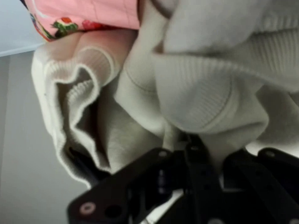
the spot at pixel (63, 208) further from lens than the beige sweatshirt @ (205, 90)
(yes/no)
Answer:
yes
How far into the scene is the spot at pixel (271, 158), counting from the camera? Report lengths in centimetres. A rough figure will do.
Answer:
The spot at pixel (271, 158) sits about 11 cm away.
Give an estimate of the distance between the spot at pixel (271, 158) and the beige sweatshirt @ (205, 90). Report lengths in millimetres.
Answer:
About 49 mm, straight-line.
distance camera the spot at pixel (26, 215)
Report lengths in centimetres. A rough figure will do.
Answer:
That's 93 cm.
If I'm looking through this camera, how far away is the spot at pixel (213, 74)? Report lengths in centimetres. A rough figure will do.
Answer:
About 11 cm from the camera.
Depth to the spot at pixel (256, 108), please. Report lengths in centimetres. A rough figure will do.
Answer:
I'd estimate 12 cm.
